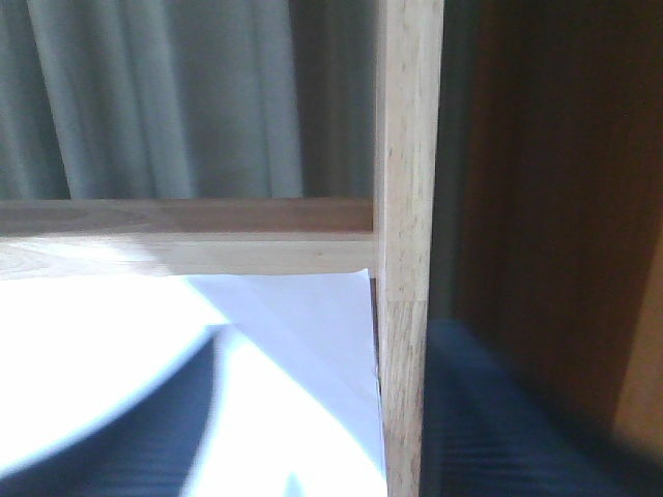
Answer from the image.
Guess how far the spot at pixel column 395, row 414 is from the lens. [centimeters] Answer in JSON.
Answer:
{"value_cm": 16}
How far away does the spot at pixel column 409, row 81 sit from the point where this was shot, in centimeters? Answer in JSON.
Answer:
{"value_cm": 13}
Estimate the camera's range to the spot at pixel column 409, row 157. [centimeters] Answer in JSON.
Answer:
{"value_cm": 14}
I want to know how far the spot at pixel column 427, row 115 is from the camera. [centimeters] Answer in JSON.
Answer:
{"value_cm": 14}
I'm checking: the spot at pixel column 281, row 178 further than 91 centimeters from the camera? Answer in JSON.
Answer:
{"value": false}
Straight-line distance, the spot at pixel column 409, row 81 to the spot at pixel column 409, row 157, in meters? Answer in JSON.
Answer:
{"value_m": 0.02}
